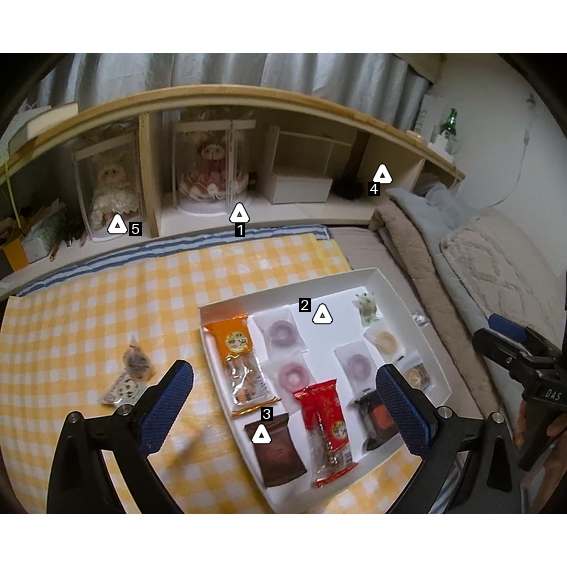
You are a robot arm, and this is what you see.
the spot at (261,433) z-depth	8.8 in
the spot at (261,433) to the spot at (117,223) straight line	17.5 in
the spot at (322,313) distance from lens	13.6 in
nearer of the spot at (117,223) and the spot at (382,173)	The spot at (117,223)
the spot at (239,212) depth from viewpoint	18.3 in
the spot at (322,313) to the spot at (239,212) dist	11.3 in
